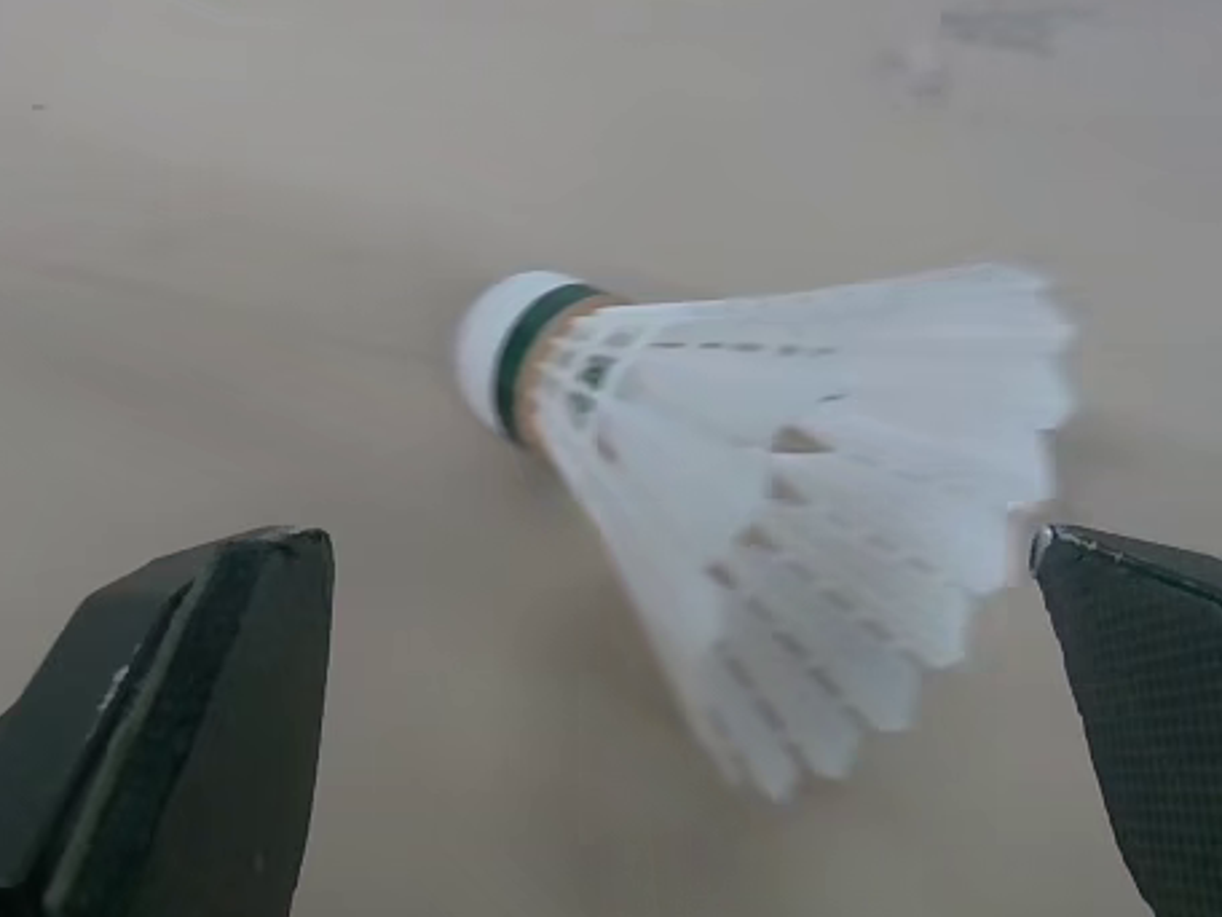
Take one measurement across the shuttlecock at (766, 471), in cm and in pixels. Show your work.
True size ≈ 6.9 cm
Edge pixels: (764, 296), (770, 797)
Size in pixels = √((770 - 764)² + (797 - 296)²) = 501 px
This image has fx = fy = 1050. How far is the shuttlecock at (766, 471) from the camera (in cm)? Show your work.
Distance from the camera = focal length · true size / size in pixels = 1050 · 6.9 / 501 = 14.5 cm
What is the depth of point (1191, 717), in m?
0.077
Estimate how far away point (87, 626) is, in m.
0.070
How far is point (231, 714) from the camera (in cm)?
7.0
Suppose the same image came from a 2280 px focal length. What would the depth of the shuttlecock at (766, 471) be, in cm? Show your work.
Distance from the camera = focal length · true size / size in pixels = 2280 · 6.9 / 501 = 31.4 cm
